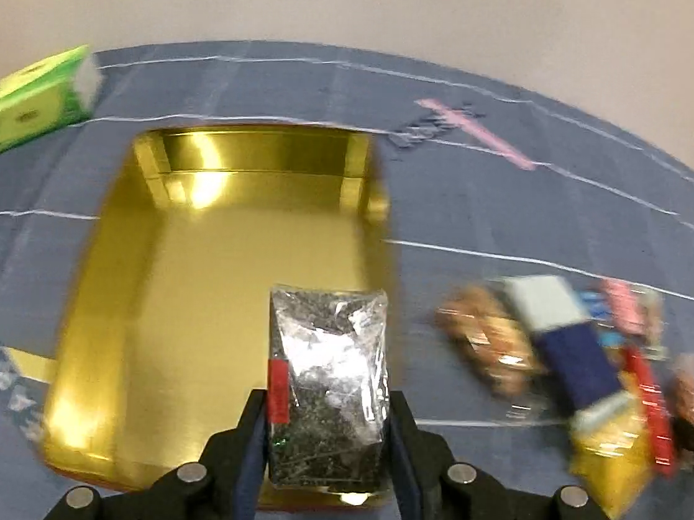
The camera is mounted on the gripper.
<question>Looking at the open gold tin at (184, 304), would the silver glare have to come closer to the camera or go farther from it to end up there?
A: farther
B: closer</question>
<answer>A</answer>
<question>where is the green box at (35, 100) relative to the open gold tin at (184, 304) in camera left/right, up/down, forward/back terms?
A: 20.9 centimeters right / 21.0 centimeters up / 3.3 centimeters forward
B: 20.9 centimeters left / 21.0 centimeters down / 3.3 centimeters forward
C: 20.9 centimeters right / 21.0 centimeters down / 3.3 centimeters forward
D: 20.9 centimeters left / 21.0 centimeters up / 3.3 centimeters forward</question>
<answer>D</answer>
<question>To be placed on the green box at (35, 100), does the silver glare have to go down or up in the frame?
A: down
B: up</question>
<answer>B</answer>
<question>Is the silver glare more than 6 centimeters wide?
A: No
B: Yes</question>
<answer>A</answer>
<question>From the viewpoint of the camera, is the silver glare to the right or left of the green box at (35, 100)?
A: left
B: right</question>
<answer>B</answer>
